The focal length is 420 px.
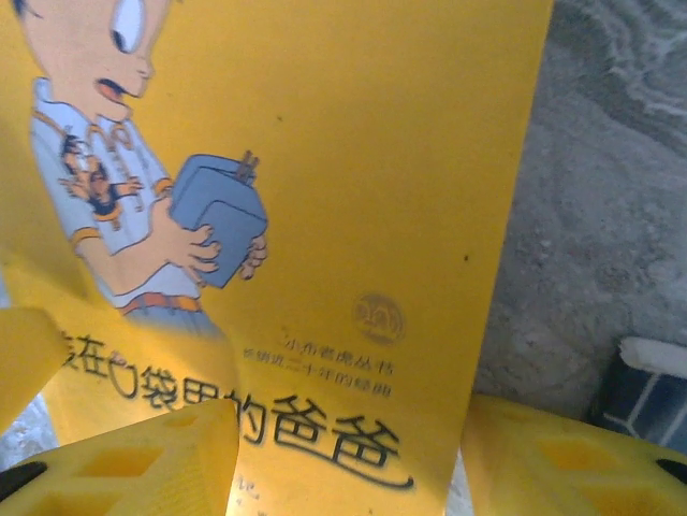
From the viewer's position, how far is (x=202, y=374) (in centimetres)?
10.6

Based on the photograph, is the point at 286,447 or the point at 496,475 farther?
the point at 286,447

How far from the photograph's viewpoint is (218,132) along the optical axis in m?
0.08

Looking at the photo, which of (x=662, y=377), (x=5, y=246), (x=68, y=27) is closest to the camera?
(x=662, y=377)

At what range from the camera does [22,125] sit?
10.1cm

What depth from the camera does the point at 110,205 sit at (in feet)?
0.33

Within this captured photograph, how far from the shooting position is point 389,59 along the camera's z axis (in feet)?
0.22

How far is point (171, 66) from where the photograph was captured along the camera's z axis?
0.267 ft

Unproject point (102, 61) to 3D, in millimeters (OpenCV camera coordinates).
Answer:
(-51, -41, 87)

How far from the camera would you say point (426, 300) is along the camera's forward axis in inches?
3.09

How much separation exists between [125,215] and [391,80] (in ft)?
0.23

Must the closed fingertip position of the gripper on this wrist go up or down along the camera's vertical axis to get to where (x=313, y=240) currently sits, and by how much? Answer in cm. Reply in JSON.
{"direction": "up", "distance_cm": 3.9}

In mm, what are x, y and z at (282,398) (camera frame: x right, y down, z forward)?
(-15, 33, 98)

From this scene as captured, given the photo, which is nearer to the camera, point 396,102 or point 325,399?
point 396,102

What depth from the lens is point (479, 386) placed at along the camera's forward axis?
90 millimetres

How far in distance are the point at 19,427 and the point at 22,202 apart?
0.518 ft

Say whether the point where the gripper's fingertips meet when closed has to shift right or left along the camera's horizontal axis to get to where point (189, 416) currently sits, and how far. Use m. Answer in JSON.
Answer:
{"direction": "left", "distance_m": 0.031}

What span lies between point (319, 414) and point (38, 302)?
0.09 m

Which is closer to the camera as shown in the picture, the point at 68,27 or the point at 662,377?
the point at 662,377

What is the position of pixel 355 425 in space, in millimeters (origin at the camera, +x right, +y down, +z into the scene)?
(2, 37, 93)

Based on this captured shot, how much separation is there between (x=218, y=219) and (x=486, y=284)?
0.06 m

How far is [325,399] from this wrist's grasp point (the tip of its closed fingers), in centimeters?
0.7

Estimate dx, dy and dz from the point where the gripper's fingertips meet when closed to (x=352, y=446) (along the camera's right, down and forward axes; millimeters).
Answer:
(1, 7, 2)

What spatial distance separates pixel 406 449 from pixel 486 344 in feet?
0.10

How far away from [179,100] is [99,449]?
0.215ft

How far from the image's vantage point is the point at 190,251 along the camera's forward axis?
0.10 metres

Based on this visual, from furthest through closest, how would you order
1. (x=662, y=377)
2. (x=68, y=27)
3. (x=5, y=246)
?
(x=5, y=246) → (x=68, y=27) → (x=662, y=377)
